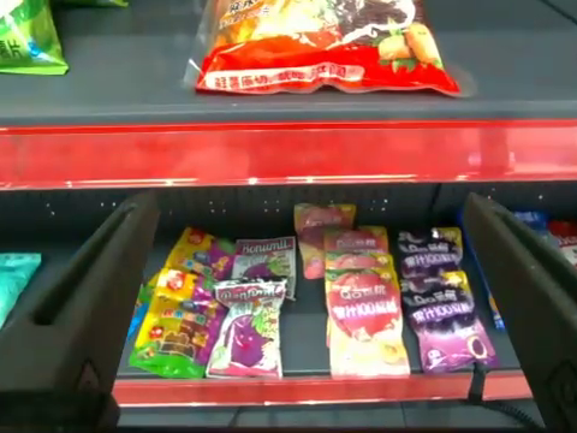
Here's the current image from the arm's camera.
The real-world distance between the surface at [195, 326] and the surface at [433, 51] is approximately 47 cm.
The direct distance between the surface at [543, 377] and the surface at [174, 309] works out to 56 cm.
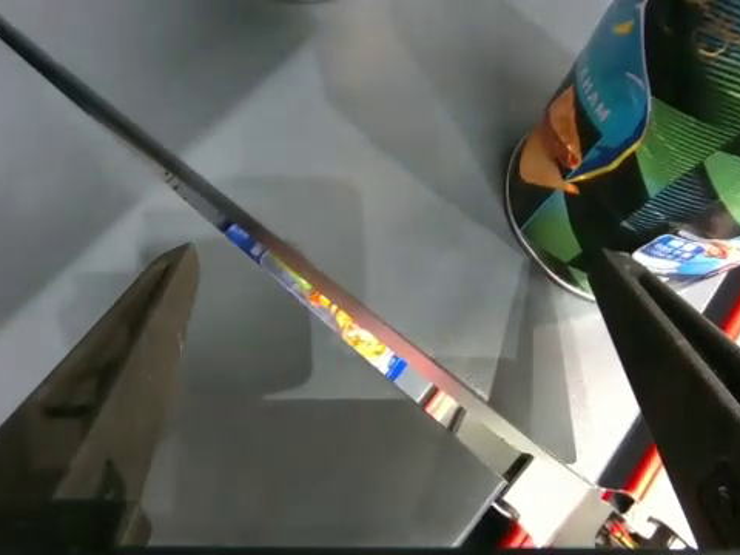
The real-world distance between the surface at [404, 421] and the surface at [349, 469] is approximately 2 cm.
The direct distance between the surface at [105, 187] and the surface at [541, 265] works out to 13 cm.
